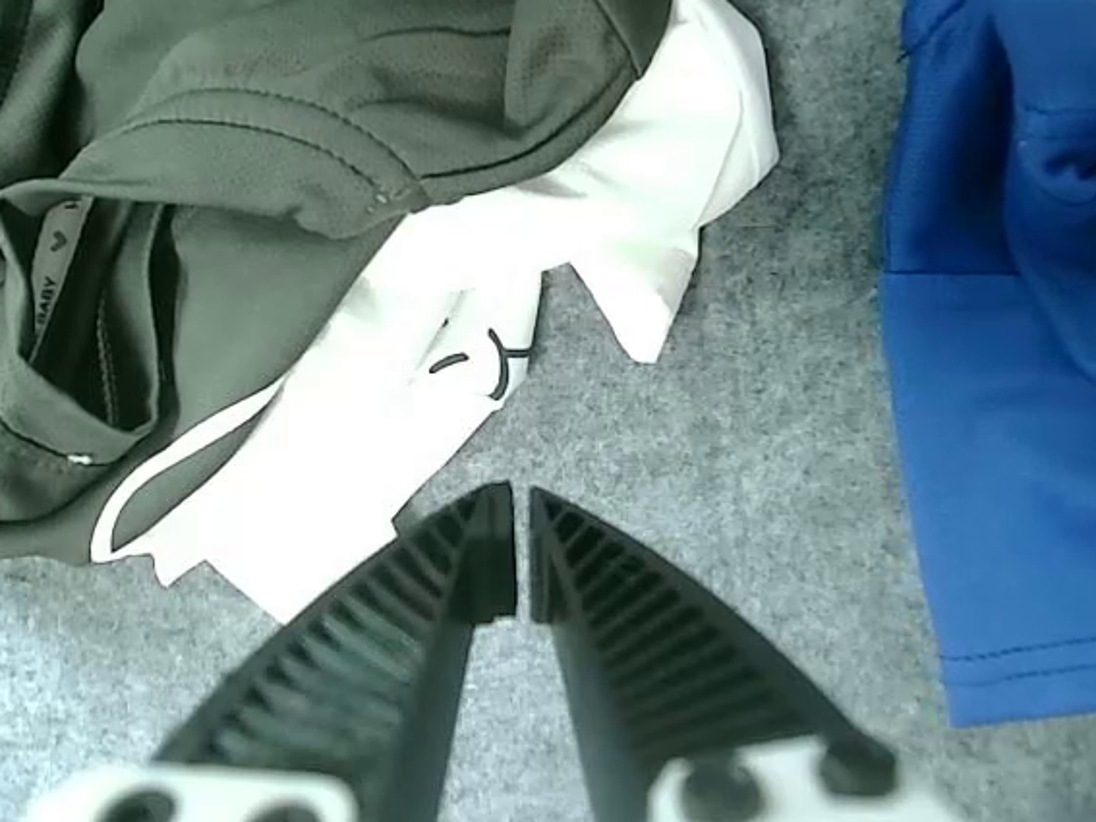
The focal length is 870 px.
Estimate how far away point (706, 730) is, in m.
0.084
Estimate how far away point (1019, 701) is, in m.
0.195
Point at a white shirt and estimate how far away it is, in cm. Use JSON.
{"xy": [530, 262], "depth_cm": 18.2}
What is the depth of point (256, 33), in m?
0.172
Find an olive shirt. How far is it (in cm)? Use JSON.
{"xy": [240, 88], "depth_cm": 17.1}
